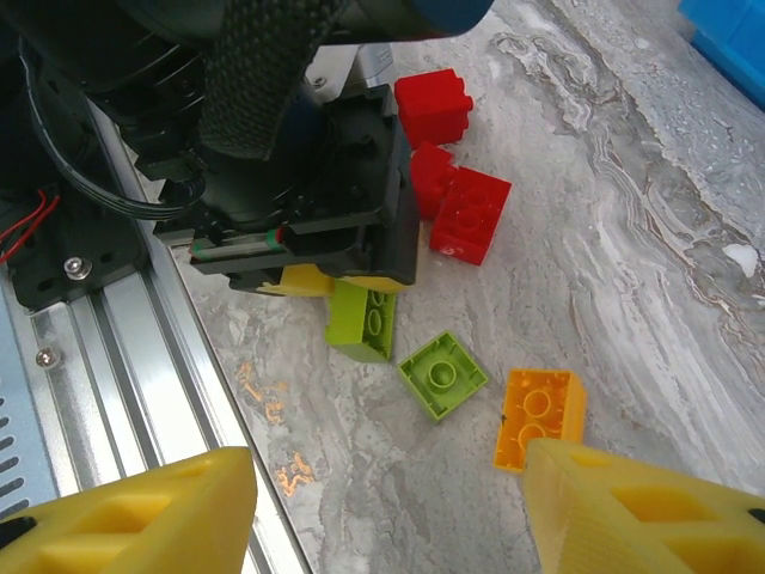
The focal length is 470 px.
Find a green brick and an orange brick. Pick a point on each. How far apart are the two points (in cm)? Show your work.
Green brick: pixel (439, 373), depth ≈ 22.5 cm
Orange brick: pixel (545, 401), depth ≈ 21.3 cm
Gap across the image ≈ 4.8 cm
Depth gap = 22.5 - 21.3 = 1.2 cm
Straight-line distance = √(gap across the image² + depth gap²) = √(4.8² + 1.2²) = 4.9 cm
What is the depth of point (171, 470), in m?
0.079
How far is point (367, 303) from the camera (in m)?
0.225
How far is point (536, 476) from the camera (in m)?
0.087
